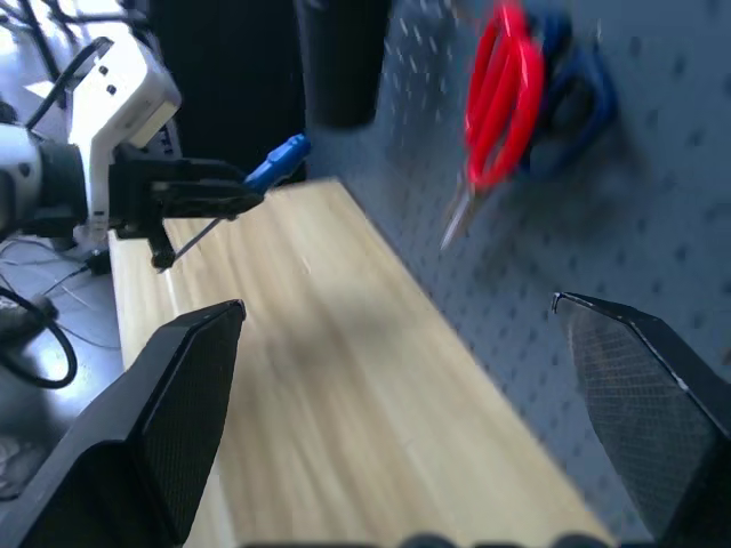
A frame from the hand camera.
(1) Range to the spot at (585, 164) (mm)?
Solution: 244 millimeters
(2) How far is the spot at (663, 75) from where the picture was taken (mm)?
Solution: 196 millimeters
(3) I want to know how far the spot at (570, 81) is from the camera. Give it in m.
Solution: 0.225 meters
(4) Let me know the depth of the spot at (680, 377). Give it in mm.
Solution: 67 millimeters
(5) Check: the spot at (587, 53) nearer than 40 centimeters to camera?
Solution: yes
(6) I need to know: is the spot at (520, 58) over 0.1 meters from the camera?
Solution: yes
